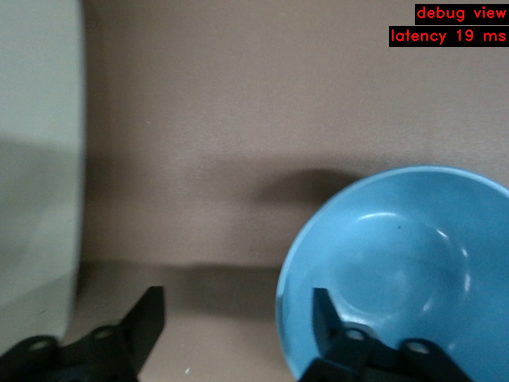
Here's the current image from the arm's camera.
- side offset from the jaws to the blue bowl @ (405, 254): Right: 9.9 centimetres.
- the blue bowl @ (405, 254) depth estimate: 18.2 centimetres.
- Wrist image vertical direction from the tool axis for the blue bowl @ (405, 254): Up.
